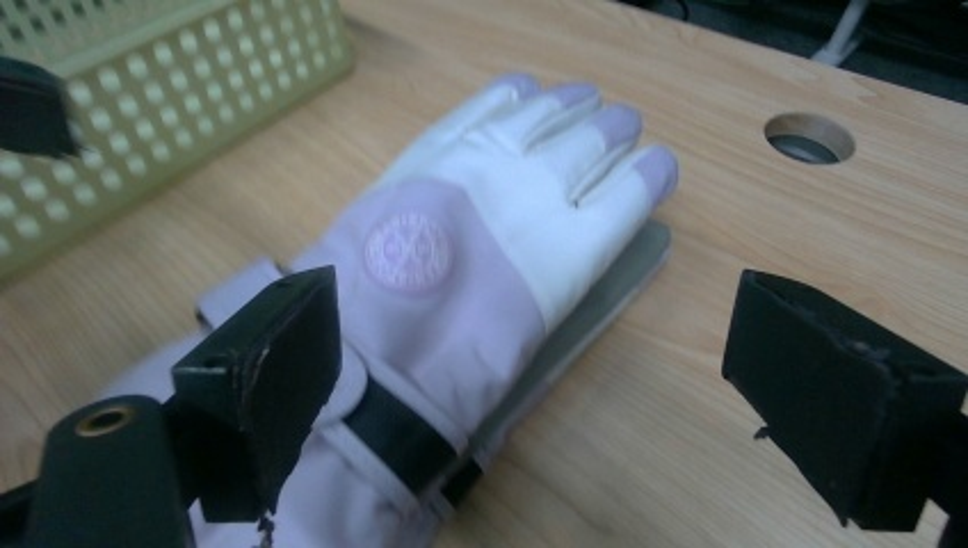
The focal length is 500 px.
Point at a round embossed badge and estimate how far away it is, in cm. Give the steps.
Position in the image: (407, 245)
Edge pixels: (366, 252), (450, 252)
Apparent size = 450 − 366 = 84 px
True size ≈ 2.7 cm
Depth = focal length × true size ÷ apparent size = 500 × 2.7 ÷ 84 = 16.1 cm
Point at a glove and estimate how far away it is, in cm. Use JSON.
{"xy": [471, 245], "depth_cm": 17.1}
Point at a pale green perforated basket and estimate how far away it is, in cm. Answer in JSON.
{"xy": [179, 69], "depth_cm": 27.4}
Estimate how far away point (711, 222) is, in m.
0.262
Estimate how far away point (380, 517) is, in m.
0.131
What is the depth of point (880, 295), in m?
0.230
